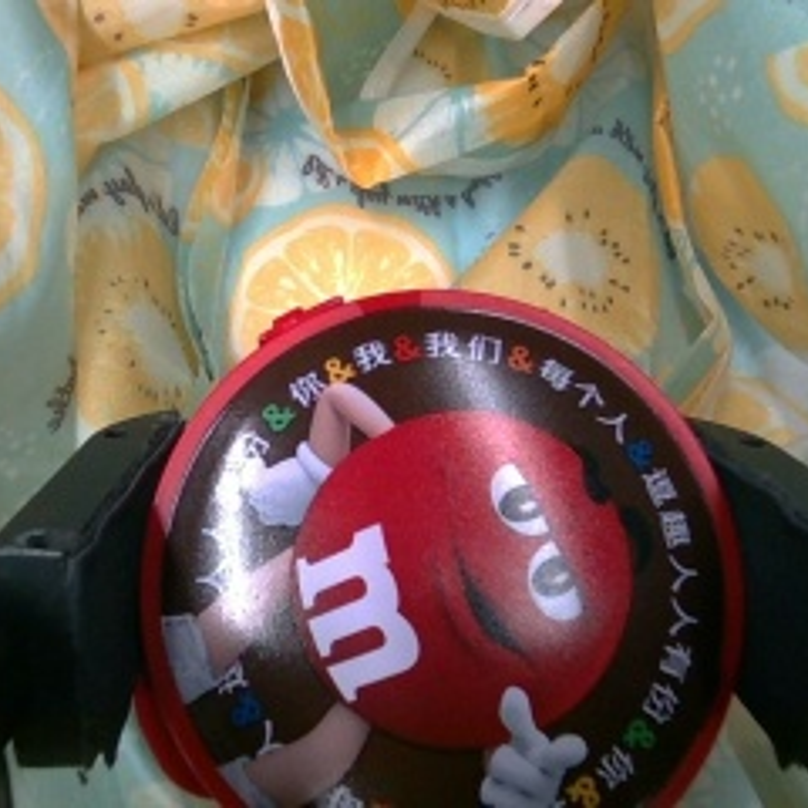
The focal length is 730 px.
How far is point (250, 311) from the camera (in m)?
0.155
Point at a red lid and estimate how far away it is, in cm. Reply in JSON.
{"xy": [442, 580], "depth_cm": 7.3}
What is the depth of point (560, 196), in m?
0.158
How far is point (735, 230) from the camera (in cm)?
12.5
